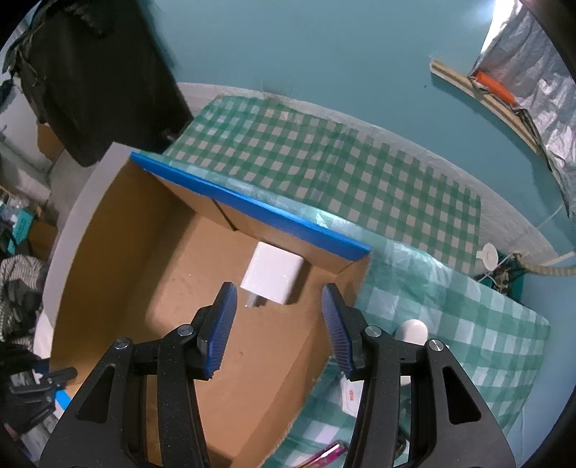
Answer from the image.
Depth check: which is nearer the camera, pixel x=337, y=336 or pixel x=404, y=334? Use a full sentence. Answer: Between pixel x=337, y=336 and pixel x=404, y=334, the lens is nearest to pixel x=337, y=336.
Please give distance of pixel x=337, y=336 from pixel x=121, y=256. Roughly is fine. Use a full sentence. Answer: Measured point to point, pixel x=337, y=336 and pixel x=121, y=256 are 235 mm apart.
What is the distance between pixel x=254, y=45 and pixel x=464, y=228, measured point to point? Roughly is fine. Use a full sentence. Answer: The distance from pixel x=254, y=45 to pixel x=464, y=228 is 917 mm.
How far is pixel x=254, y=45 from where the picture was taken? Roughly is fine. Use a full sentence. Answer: Looking through the camera, pixel x=254, y=45 is about 526 mm away.
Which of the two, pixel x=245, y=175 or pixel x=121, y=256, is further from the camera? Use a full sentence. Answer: Measured from the camera, the farther of pixel x=245, y=175 and pixel x=121, y=256 is pixel x=245, y=175.
